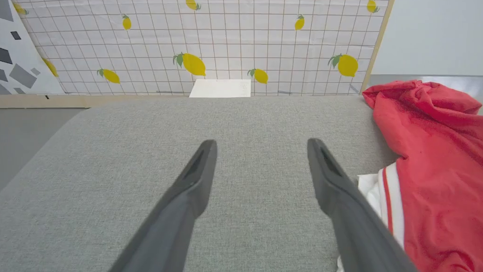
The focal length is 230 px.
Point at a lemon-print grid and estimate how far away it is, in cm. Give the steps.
Location: (238, 32)
Opposite edges: (29, 32), (377, 32)
Apparent size = 377 - 29 = 348 px
Actual size ~ 124.5 cm
Distance = focal length * actual size / apparent size = 230 * 124.5 / 348 = 82.3 cm
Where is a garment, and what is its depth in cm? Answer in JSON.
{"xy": [461, 193], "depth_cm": 21.6}
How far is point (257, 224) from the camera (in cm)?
21.2
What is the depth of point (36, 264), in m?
0.190
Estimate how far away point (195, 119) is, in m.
0.346
